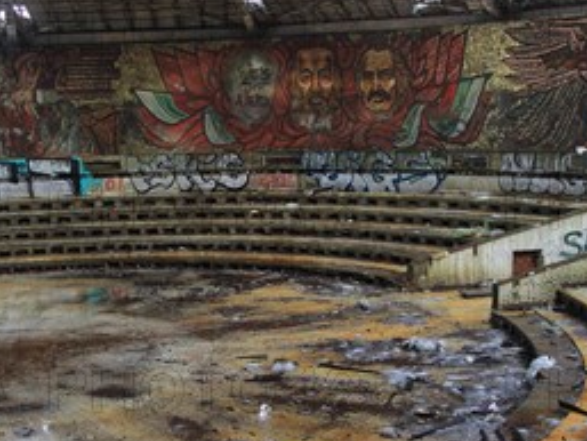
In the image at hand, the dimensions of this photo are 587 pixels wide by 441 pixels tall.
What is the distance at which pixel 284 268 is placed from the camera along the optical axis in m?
23.1

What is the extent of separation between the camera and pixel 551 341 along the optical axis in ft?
47.0

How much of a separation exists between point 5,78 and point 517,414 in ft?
74.0

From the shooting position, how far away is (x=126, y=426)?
1167 centimetres

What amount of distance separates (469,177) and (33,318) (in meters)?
13.1

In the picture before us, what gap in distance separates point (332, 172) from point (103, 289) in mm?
8842

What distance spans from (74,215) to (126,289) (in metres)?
6.43

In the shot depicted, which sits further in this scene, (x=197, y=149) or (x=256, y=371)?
(x=197, y=149)

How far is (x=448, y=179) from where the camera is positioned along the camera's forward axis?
1031 inches

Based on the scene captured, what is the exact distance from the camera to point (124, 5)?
28.8 m

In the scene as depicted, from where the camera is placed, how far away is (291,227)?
25.3 metres

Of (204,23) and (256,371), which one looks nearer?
(256,371)

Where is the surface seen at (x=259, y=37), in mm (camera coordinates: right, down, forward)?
(-1101, -5793, 29671)

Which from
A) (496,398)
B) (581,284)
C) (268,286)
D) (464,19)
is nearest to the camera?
(496,398)

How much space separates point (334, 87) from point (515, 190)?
693 centimetres

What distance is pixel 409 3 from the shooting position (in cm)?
2757

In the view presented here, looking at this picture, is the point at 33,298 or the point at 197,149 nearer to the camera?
the point at 33,298

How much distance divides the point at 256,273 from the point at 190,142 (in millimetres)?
8171

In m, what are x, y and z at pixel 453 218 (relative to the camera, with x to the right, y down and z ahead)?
(4.05, -0.04, 23.54)

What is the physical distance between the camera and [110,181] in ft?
93.0

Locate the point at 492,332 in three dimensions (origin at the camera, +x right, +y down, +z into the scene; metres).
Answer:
(3.42, 1.94, 15.89)

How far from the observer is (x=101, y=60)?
29639 millimetres

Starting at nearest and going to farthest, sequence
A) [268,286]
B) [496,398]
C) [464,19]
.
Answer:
[496,398] < [268,286] < [464,19]
